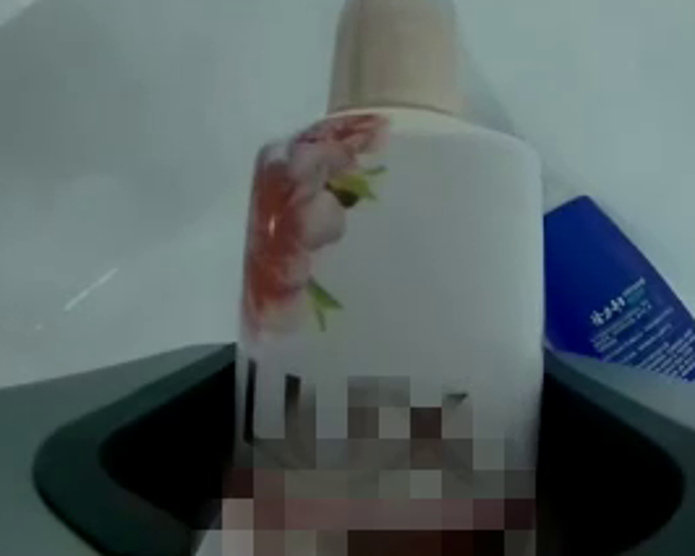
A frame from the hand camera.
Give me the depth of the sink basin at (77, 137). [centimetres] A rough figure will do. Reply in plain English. From where the picture was taken, the sink basin at (77, 137) is about 17 centimeters away.
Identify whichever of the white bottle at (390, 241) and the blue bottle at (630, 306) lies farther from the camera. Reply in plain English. Of the white bottle at (390, 241) and the blue bottle at (630, 306), the one sitting further away is the blue bottle.
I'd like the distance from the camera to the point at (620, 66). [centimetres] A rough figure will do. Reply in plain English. Along the camera's viewing axis, the point at (620, 66) is 12 centimeters out.
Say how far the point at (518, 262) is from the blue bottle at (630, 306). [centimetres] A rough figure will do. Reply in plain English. The point at (518, 262) and the blue bottle at (630, 306) sit about 9 centimeters from each other.
